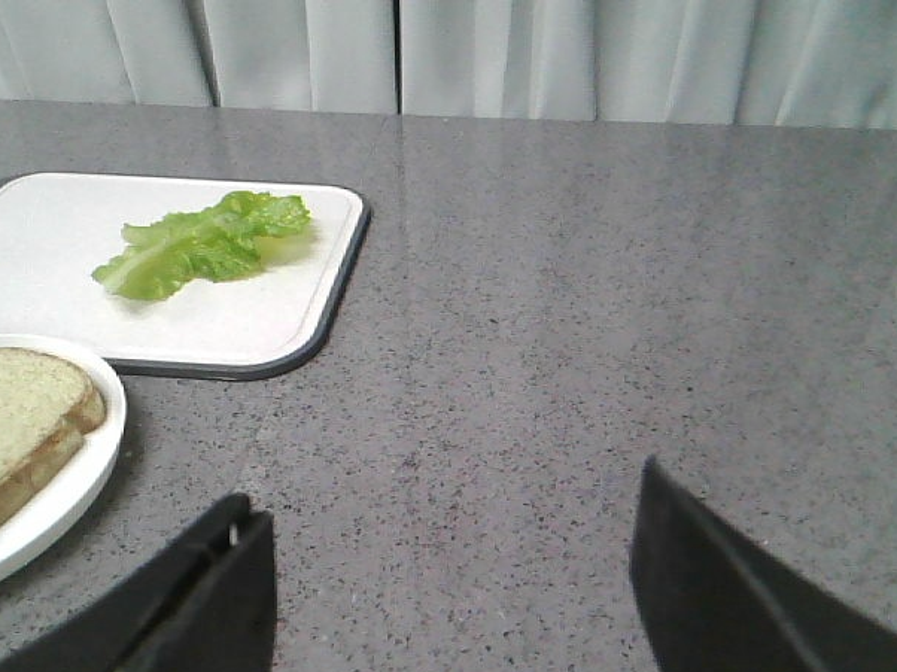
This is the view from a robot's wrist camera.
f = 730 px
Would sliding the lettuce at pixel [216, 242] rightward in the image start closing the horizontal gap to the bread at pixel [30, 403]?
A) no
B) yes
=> A) no
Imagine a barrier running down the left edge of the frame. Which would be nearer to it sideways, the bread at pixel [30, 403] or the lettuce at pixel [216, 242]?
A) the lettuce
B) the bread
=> B) the bread
